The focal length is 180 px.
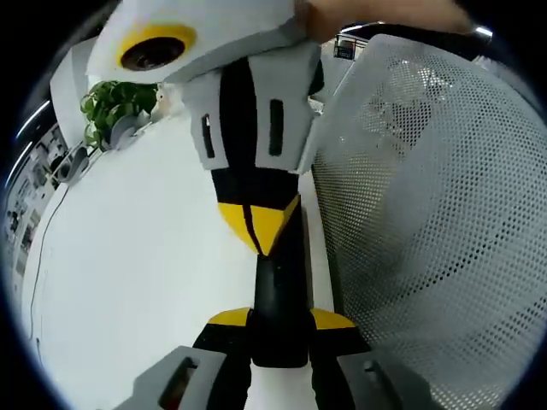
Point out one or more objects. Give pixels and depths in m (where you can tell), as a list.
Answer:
- black remote [280,299]: 0.128 m
- white table [128,256]: 0.158 m
- green leafy plant [115,107]

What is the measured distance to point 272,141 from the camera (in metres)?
0.083

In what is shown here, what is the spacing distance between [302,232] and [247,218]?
6.1cm

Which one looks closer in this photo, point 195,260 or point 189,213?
point 195,260

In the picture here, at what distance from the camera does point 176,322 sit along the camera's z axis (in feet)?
0.407

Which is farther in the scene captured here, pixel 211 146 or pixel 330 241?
pixel 330 241

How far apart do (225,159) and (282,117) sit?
42 mm

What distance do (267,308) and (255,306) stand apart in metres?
0.012

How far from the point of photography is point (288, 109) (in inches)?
2.73

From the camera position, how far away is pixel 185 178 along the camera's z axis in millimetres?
232

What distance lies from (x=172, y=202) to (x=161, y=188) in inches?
1.75

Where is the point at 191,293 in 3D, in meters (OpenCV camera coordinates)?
(-0.084, 0.068, 0.142)

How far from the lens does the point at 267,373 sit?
0.339 feet

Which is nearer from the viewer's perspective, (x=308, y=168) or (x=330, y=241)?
(x=308, y=168)

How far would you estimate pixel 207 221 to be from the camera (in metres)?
0.189

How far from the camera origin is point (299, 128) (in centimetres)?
7.4

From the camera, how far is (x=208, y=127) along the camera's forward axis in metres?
0.093

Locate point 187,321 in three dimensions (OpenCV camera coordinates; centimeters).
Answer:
(-8.4, 9.1, 12.6)
